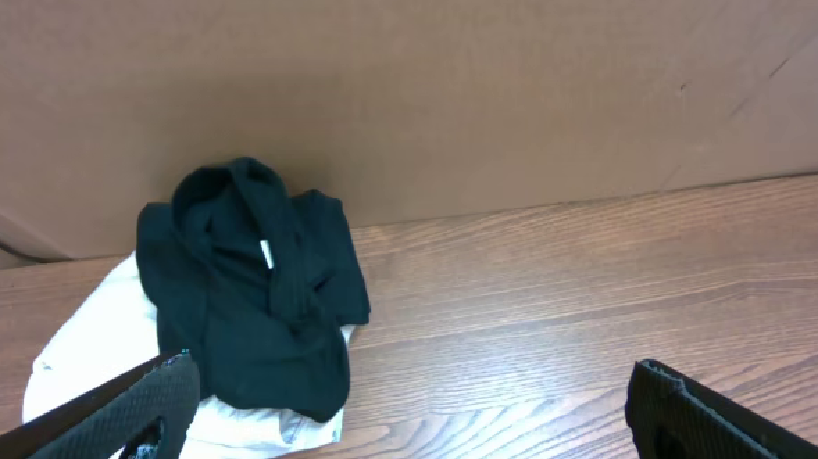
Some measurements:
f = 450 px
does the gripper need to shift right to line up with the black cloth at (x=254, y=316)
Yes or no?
No

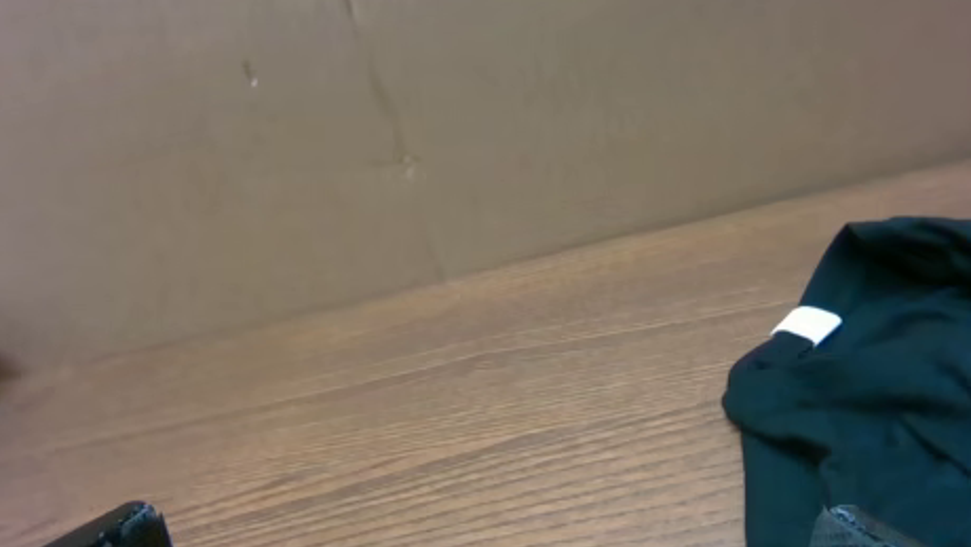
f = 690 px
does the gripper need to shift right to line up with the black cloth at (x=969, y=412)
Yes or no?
Yes

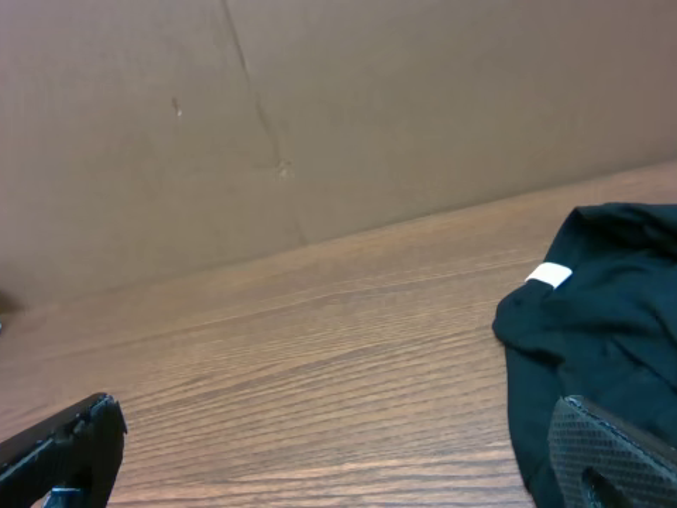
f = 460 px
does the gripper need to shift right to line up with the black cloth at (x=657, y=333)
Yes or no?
Yes

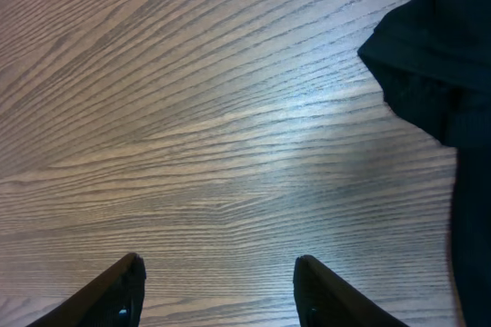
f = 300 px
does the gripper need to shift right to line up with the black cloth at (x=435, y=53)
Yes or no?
Yes

